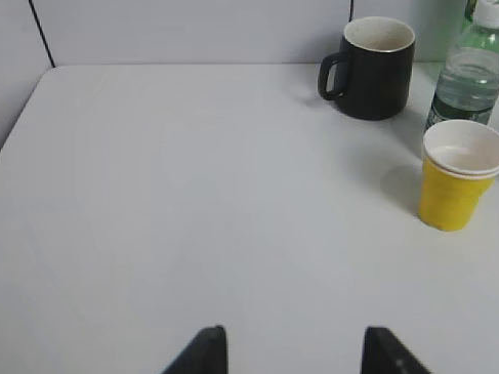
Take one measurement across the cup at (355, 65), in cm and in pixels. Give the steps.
Real span ≈ 10.5 cm
Endpoints: (322, 61), (411, 73)
Span in the image = √((411 − 322)² + (73 − 61)²) = 90 px
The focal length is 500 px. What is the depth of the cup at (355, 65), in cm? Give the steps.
Depth = focal length × real span ÷ span in the image = 500 × 10.5 ÷ 90 = 58.3 cm
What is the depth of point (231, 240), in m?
0.460
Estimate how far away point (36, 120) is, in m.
0.584
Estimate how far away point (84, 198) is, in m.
0.496
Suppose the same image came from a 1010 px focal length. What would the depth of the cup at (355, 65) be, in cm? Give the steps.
Depth = focal length × real span ÷ span in the image = 1010 × 10.5 ÷ 90 = 117.8 cm
